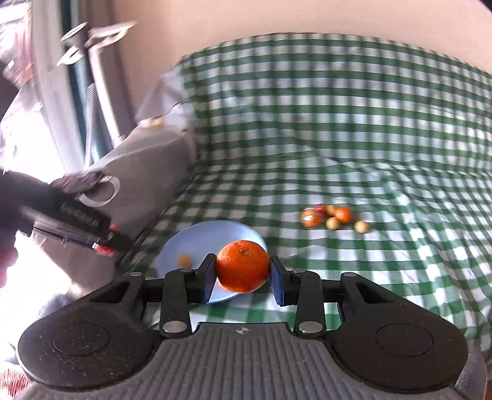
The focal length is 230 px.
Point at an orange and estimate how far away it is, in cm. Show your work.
Location: (243, 263)
Edges: (242, 240), (242, 293)
Size in pixels = 293 - 240 = 53 px
Actual size: about 3.0 cm
Distance from the camera = focal length * actual size / size in pixels = 230 * 3.0 / 53 = 13.0 cm
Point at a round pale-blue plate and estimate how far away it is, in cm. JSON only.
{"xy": [200, 239], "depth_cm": 45.7}
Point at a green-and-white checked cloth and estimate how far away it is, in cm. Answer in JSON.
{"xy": [380, 128], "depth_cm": 61.0}
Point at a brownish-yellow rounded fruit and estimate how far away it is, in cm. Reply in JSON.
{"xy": [332, 222], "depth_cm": 45.5}
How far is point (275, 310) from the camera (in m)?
0.32
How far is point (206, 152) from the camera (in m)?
0.75
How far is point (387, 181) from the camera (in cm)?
53.8
